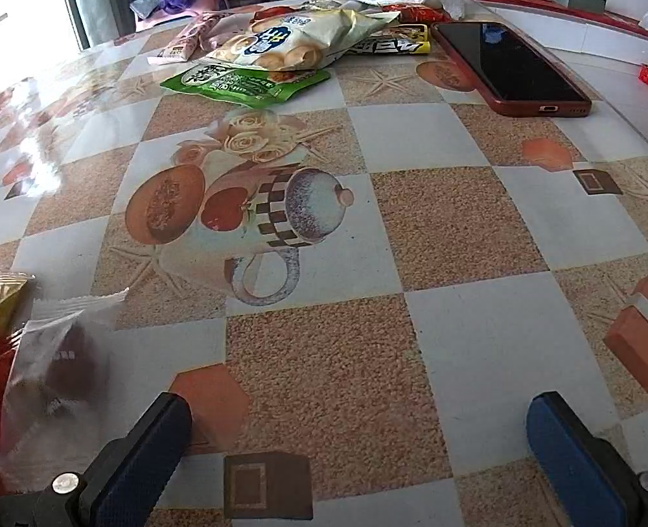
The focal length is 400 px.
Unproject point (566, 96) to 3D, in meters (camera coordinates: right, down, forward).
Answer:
(0.156, -0.113, 0.210)

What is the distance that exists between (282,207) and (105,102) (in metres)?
0.221

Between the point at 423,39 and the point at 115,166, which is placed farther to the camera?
the point at 423,39

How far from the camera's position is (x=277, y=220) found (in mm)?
165

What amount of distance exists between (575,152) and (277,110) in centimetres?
17.6

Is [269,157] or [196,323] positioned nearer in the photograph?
[196,323]

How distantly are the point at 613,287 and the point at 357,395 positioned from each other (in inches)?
4.47

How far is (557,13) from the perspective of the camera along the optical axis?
4.636 ft

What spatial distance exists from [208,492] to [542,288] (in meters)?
0.135

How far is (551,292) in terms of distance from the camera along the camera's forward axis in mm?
133

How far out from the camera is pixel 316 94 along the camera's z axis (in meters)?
0.236

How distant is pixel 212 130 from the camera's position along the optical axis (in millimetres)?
218

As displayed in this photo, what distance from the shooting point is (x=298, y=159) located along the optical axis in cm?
19.1

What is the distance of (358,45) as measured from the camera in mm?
270

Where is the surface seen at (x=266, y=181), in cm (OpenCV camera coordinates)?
(-2.7, -3.8, 18.2)

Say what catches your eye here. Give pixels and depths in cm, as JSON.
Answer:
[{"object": "red-cased phone", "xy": [510, 66], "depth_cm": 23.8}, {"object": "green packet", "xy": [245, 85], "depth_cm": 23.7}, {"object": "checkered table", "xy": [433, 231], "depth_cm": 15.6}]

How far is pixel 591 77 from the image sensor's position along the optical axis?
4.894 feet

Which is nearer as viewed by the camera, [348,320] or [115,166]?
[348,320]
